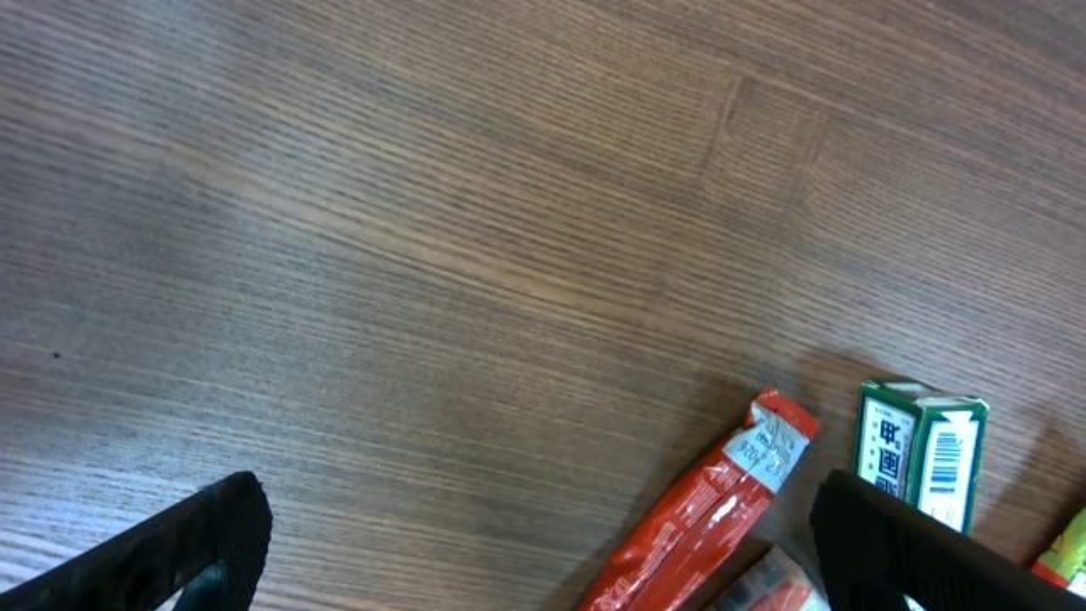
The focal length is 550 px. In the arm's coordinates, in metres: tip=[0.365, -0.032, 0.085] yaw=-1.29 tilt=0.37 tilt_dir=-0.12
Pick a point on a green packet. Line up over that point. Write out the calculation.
Green packet: at (922, 423)
Spot straight below the gripper: (500, 370)
Error right in the picture: about 0.140 m
Error up in the picture: about -0.015 m
Picture right, in the arm's axes = (cos(yaw), sin(yaw)) = (cos(-1.29), sin(-1.29)) = (0.277, -0.961)
Picture up, in the arm's axes = (-sin(yaw), cos(yaw)) = (0.961, 0.277)
Move = error right * picture right + error up * picture up = 0.140 * (0.277, -0.961) + (-0.015) * (0.961, 0.277) = (0.024, -0.139) m
Target = tip + move = (0.365, -0.032) + (0.024, -0.139) = (0.389, -0.171) m
Distance to move = sqrt(0.024^2 + (-0.139)^2) = 0.141 m
Lined up before the move (within 0.02 m)? 0.141 >= 0.02, so no
